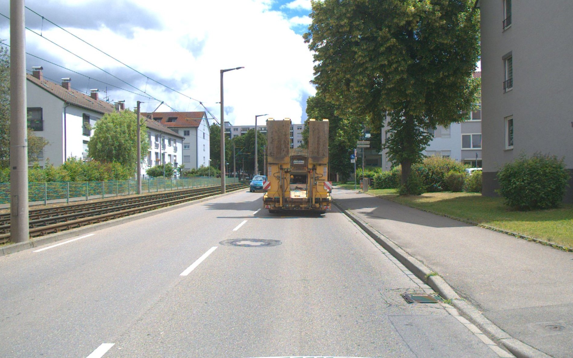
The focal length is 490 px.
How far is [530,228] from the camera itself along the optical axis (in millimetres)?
11167

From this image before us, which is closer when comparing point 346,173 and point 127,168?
point 127,168

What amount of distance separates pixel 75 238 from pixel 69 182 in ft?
75.7

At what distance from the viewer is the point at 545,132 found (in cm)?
1815

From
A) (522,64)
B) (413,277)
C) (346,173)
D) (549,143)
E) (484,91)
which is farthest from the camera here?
(346,173)

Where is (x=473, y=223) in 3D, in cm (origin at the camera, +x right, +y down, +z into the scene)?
(517, 117, 1353)

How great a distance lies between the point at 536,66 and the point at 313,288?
53.3 feet

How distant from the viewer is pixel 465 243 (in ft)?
32.6

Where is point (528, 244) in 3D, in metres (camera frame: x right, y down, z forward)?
(4.70, 1.21, 9.50)

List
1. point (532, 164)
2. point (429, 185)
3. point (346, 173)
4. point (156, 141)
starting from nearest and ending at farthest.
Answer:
point (532, 164) < point (429, 185) < point (346, 173) < point (156, 141)

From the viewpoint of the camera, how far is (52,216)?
787 inches

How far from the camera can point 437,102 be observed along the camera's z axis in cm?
2555

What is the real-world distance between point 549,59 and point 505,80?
4157 millimetres

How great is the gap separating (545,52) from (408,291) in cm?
1504

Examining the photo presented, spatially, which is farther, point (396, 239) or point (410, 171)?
point (410, 171)

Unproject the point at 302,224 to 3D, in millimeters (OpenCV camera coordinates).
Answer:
(501, 1354, 15309)

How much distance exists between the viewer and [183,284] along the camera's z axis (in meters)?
6.82

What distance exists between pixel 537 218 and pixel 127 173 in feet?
117

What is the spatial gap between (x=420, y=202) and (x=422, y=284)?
16957 mm

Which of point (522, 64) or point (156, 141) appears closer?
point (522, 64)

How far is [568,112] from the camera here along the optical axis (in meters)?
16.5

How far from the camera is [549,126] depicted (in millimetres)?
17835

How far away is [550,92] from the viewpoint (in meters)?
17.7
